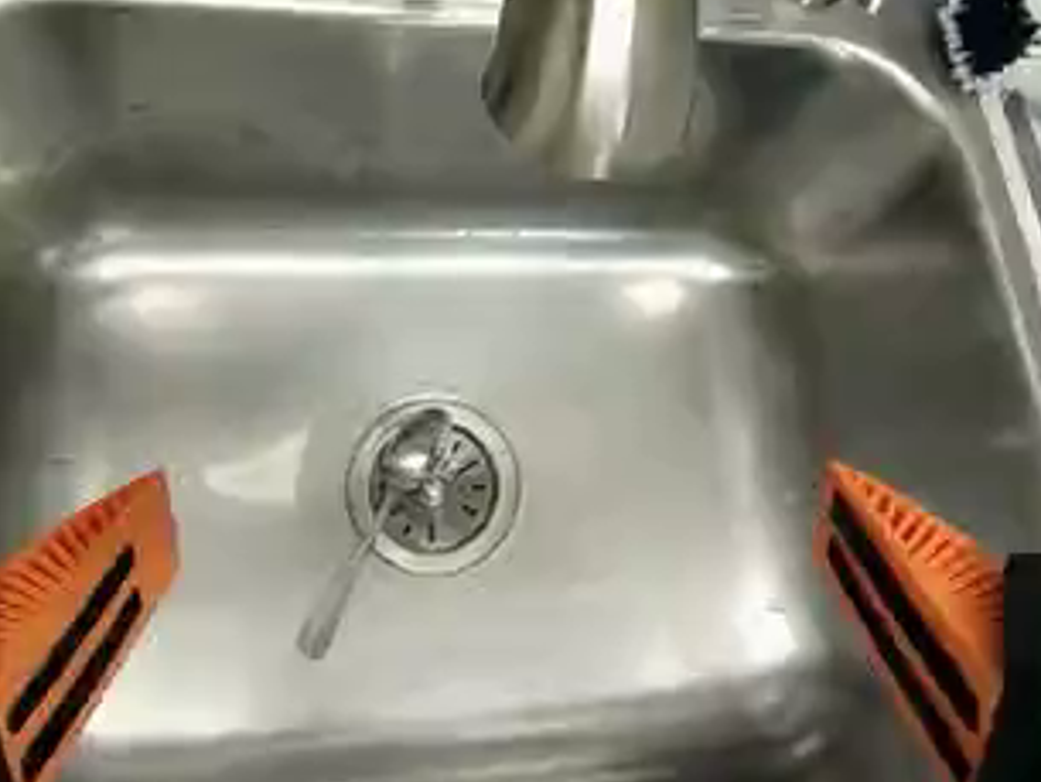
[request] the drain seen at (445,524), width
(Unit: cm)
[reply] 11.3 cm
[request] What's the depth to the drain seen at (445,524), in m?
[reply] 0.533 m
